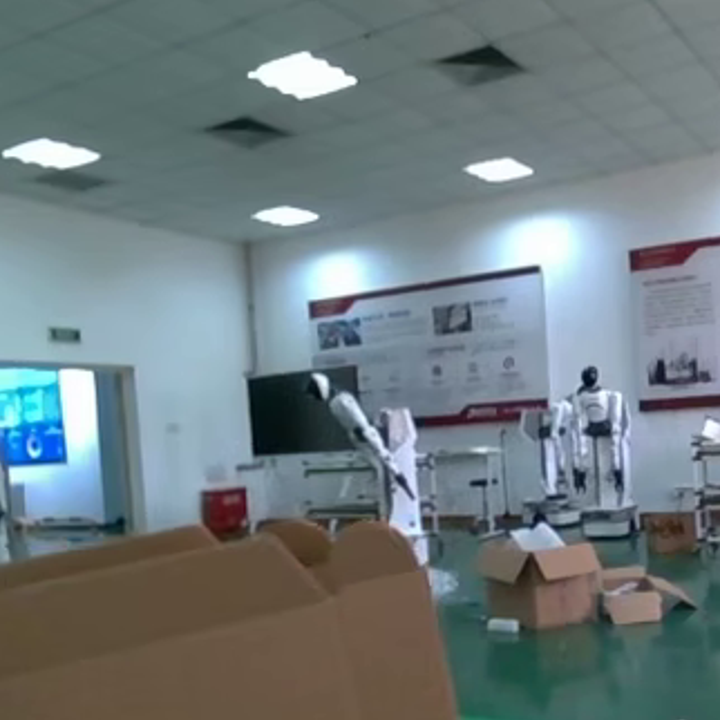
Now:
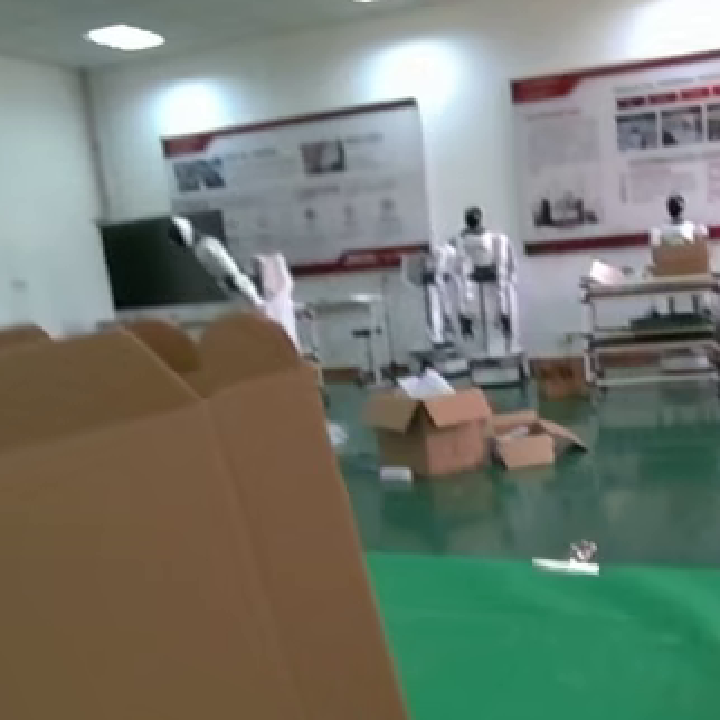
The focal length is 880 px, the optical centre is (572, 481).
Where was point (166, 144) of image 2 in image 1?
[312, 306]
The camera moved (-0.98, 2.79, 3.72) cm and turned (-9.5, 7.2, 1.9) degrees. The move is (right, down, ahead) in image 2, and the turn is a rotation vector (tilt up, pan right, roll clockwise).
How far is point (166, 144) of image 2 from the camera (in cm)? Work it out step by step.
Same point in image 1: (312, 306)
Lens distortion: small
With the camera's turn undone = (312, 306) rotated by (9.5, -7.2, -1.9) degrees = (161, 146)
Parallax in x = 161 - 166 = -5 px, too small to triangulate
Estimated depth ≈ 648.8 cm
